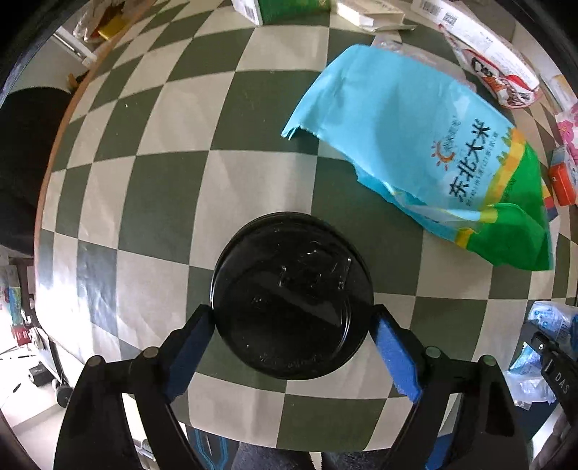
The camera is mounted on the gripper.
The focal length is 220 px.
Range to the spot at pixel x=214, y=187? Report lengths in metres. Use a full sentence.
The spot at pixel x=214, y=187 sits 0.174 metres from the camera.

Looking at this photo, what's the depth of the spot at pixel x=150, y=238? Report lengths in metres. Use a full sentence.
The camera is separated from the spot at pixel x=150, y=238 by 0.178 metres.

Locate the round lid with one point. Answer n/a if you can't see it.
x=292, y=296

